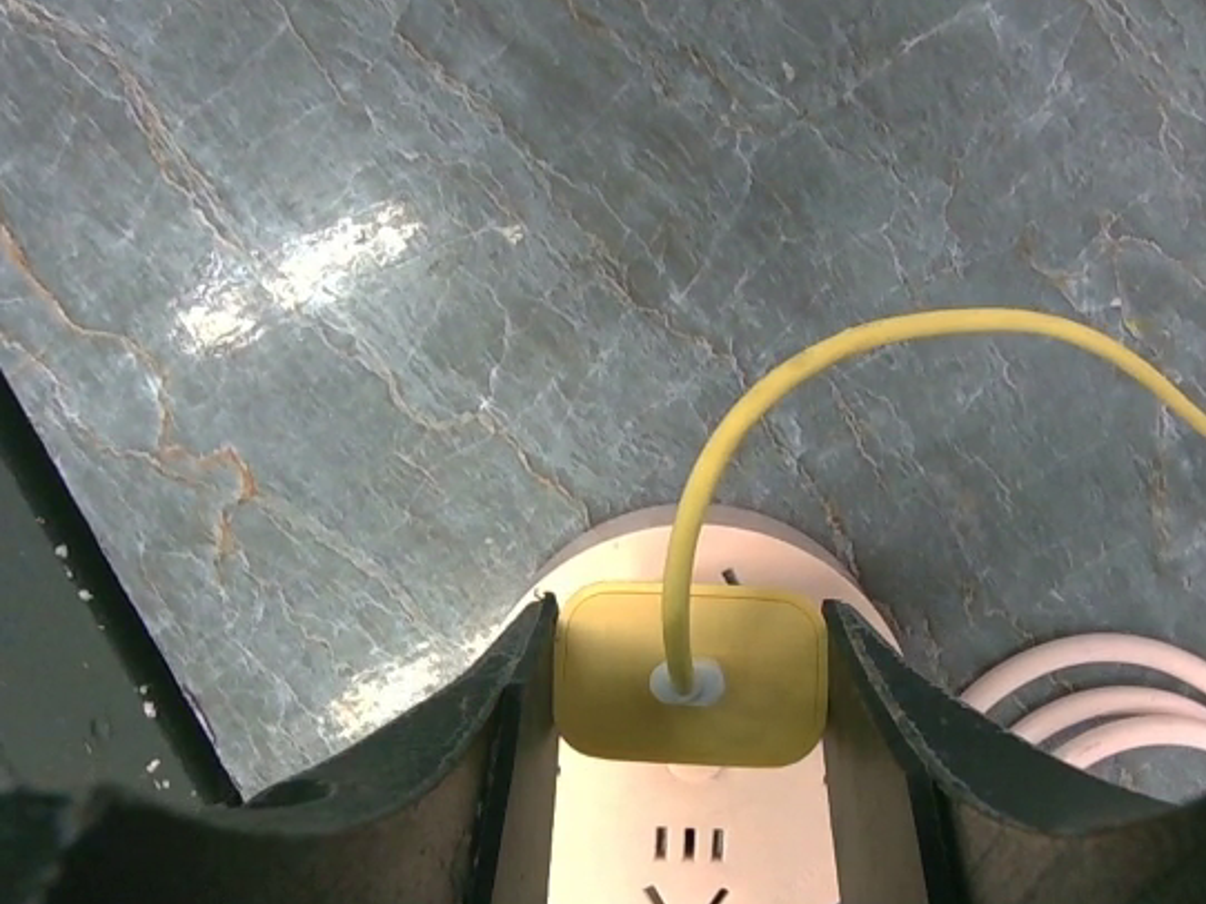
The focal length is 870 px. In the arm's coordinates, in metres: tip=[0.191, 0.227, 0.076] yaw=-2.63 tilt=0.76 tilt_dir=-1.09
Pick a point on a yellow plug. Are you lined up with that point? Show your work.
Yellow plug: at (693, 680)
Going straight down, the gripper lands at: (696, 628)
Error right in the picture ≈ -0.001 m
Error up in the picture ≈ -0.003 m
Picture right, in the arm's axes = (cos(yaw), sin(yaw)) = (cos(-2.63), sin(-2.63)) = (-0.872, -0.490)
Picture up, in the arm's axes = (-sin(yaw), cos(yaw)) = (0.490, -0.872)
Move = error right * picture right + error up * picture up = -0.001 * (-0.872, -0.490) + (-0.003) * (0.490, -0.872) = (-0.001, 0.003) m
New position = tip + move = (0.191, 0.227) + (-0.001, 0.003) = (0.190, 0.230) m
Distance to move = sqrt((-0.001)^2 + 0.003^2) = 0.003 m
Lined up (within 0.02 m)? 0.003 < 0.02, so yes
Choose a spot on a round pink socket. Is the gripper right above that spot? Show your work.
Round pink socket: at (695, 873)
Going straight down, the gripper lands at: (696, 628)
Error right in the picture ≈ 0.001 m
Error up in the picture ≈ -0.062 m
Picture right, in the arm's axes = (cos(yaw), sin(yaw)) = (cos(-2.63), sin(-2.63)) = (-0.872, -0.490)
Picture up, in the arm's axes = (-sin(yaw), cos(yaw)) = (0.490, -0.872)
Move = error right * picture right + error up * picture up = 0.001 * (-0.872, -0.490) + (-0.062) * (0.490, -0.872) = (-0.031, 0.054) m
New position = tip + move = (0.191, 0.227) + (-0.031, 0.054) = (0.160, 0.281) m
Distance to move = sqrt((-0.031)^2 + 0.054^2) = 0.062 m
Lined up (within 0.02 m)? 0.062 >= 0.02, so no
